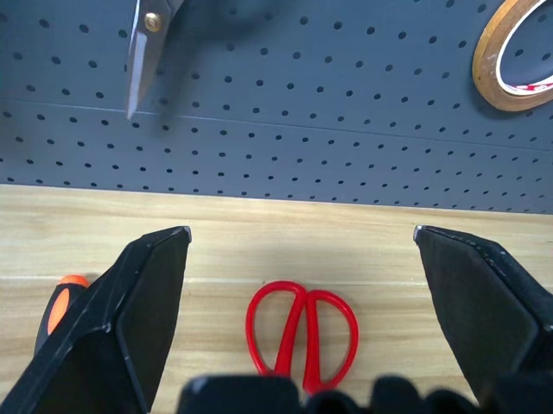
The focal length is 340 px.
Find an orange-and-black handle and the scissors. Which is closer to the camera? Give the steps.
Orange-and-black handle: at (72, 285), depth ≈ 23.9 cm
Scissors: at (306, 299), depth ≈ 27.6 cm
Comparison: 23.9 < 27.6
Closer: orange-and-black handle
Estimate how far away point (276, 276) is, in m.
0.29
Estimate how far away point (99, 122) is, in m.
0.28
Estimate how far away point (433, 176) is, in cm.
34.7
